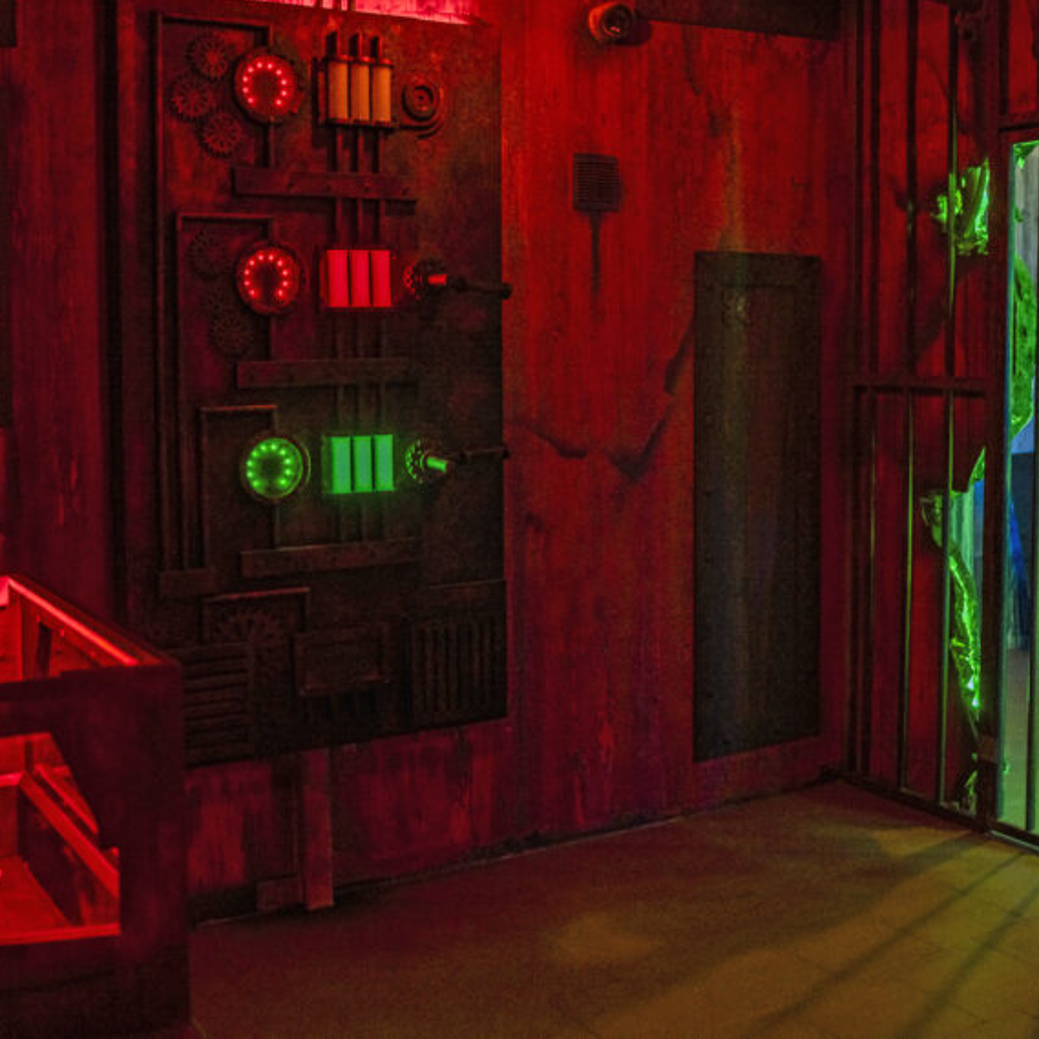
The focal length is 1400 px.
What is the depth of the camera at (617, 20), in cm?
410.8
